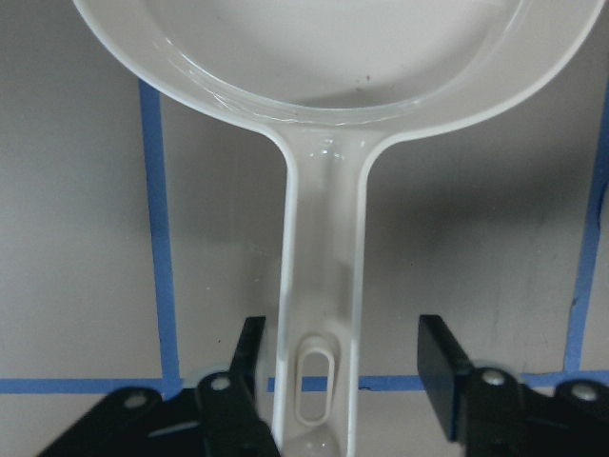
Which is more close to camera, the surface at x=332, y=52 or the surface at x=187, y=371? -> The surface at x=332, y=52.
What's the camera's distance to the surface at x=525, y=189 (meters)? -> 0.242m.
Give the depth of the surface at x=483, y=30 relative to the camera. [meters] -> 0.219m.
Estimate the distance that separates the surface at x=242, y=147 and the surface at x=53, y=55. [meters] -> 0.101m.
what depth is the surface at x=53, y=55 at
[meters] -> 0.218m.
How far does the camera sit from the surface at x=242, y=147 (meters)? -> 0.231m.
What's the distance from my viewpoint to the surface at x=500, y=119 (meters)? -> 0.233m.
